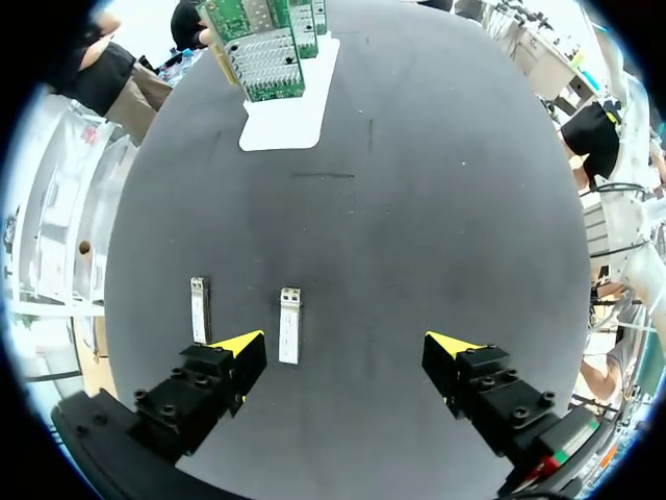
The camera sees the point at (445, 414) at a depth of 14.0 centimetres.
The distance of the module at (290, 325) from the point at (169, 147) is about 27.1 centimetres.
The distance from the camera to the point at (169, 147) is 19.0 centimetres.
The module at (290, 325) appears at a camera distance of 15.1 centimetres.
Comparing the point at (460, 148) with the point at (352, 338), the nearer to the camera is the point at (352, 338).
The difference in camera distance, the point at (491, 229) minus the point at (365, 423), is 2.4 centimetres.
